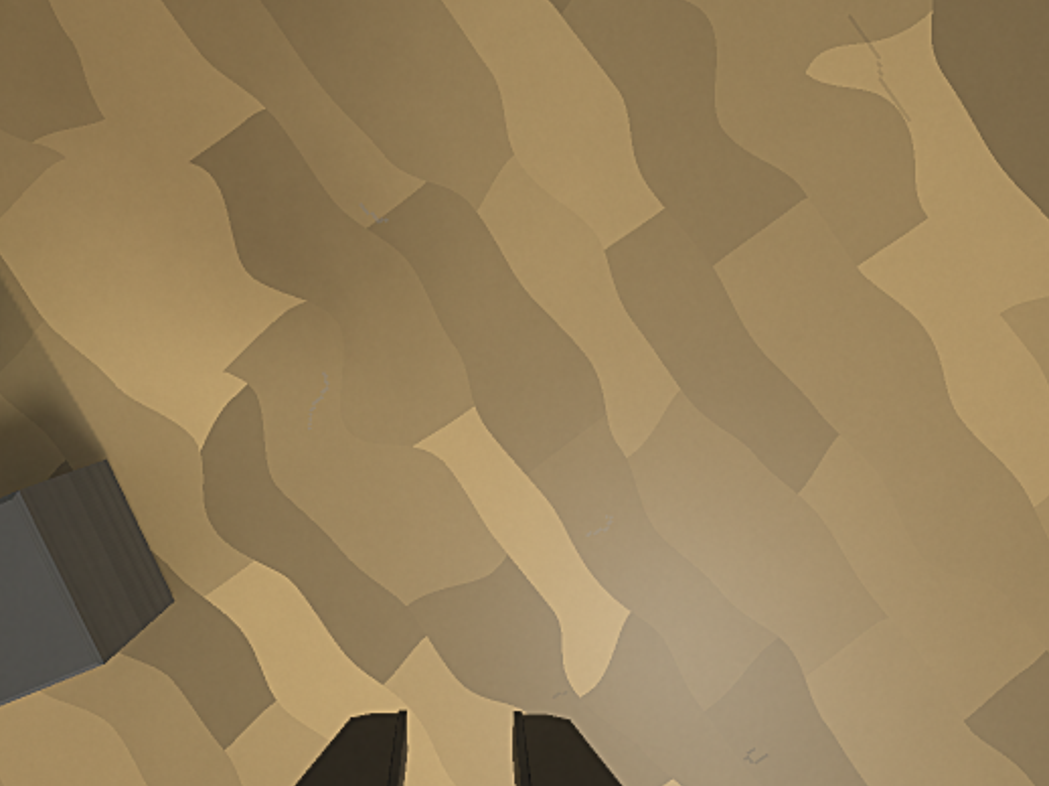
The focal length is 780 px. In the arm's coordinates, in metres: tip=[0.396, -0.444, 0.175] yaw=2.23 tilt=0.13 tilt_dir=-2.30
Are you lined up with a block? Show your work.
Block: at (15, 594)
Going straight down, the gripper lands at: (471, 523)
Offset right in the image: about -0.084 m
Offset up in the image: about -0.006 m
Image right, in the arm's axes = (cos(yaw), sin(yaw)) = (cos(2.23), sin(2.23)) = (-0.612, 0.790)
Image up, in the arm's axes = (-sin(yaw), cos(yaw)) = (-0.790, -0.612)
Move = offset right * image right + offset up * image up = -0.084 * (-0.612, 0.790) + (-0.006) * (-0.790, -0.612) = (0.056, -0.063) m
New position = tip + move = (0.396, -0.444) + (0.056, -0.063) = (0.452, -0.507) m
Distance to move = sqrt(0.056^2 + (-0.063)^2) = 0.084 m
Lined up (within 0.02 m)? 0.084 >= 0.02, so no
